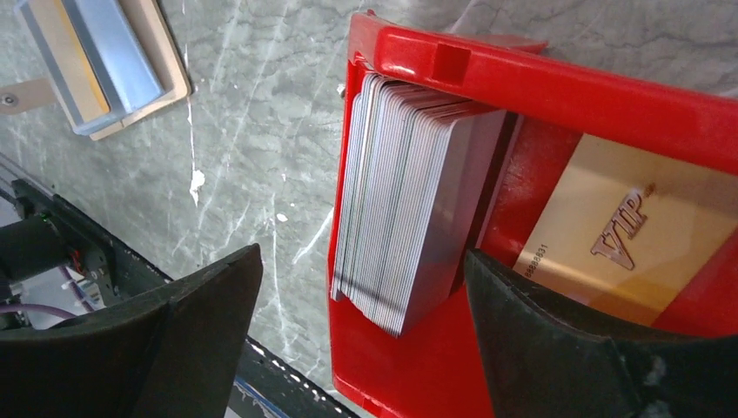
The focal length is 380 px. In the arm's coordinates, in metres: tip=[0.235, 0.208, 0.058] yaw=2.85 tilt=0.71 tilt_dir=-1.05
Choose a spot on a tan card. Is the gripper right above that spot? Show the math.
Tan card: pixel (639, 218)
Spot straight below the gripper: (361, 254)
Error right in the picture: about 0.088 m
Error up in the picture: about 0.022 m
Picture right, in the arm's axes = (cos(yaw), sin(yaw)) = (cos(2.85), sin(2.85)) = (-0.958, 0.287)
Picture up, in the arm's axes = (-sin(yaw), cos(yaw)) = (-0.287, -0.958)
Move = error right * picture right + error up * picture up = 0.088 * (-0.958, 0.287) + 0.022 * (-0.287, -0.958) = (-0.091, 0.004) m
Target = tip + move = (0.235, 0.208) + (-0.091, 0.004) = (0.144, 0.212) m
Length of the move = sqrt((-0.091)^2 + 0.004^2) = 0.091 m
Lined up (within 0.02 m)? 0.091 >= 0.02, so no
